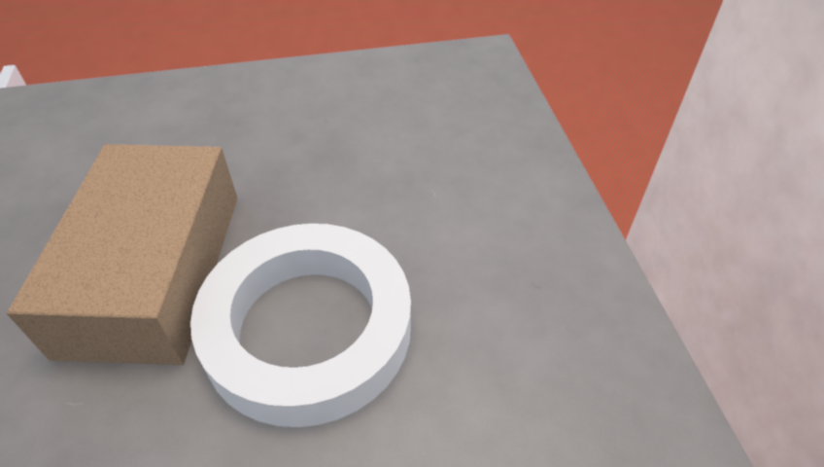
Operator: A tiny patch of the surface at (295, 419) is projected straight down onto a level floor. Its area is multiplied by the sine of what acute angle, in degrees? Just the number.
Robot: 0
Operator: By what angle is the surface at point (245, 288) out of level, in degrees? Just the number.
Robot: 90
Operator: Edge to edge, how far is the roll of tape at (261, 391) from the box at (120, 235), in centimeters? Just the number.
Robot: 0.5
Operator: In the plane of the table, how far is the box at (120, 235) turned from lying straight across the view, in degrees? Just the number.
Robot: 88
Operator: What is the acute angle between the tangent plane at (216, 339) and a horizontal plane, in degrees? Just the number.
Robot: 0
